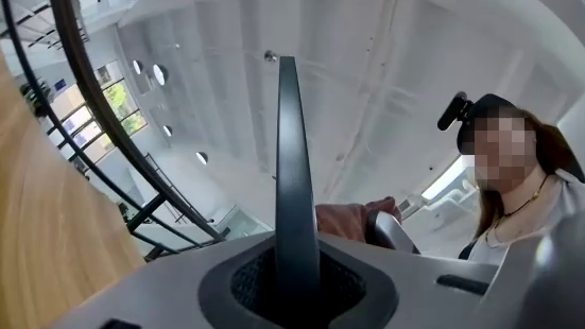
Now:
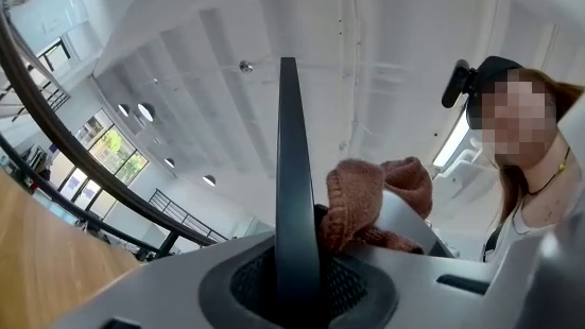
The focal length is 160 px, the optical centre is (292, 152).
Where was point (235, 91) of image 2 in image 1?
[251, 78]
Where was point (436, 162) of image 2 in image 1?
[425, 195]
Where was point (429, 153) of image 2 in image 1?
[420, 184]
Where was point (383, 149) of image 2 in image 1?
[378, 169]
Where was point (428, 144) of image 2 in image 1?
[421, 176]
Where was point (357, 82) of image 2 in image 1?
[370, 100]
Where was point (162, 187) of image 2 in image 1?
[154, 152]
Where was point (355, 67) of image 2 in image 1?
[372, 85]
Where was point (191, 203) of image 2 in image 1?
[178, 174]
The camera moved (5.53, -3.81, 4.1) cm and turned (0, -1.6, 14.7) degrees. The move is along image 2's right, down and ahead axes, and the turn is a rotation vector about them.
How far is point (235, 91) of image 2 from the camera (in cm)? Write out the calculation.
Match in image 1: (251, 78)
Lens distortion: too large to triangulate
Depth ~ 360.0 cm
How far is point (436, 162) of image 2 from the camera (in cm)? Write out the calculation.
Match in image 1: (425, 195)
Lens distortion: too large to triangulate
Depth ~ 190.9 cm
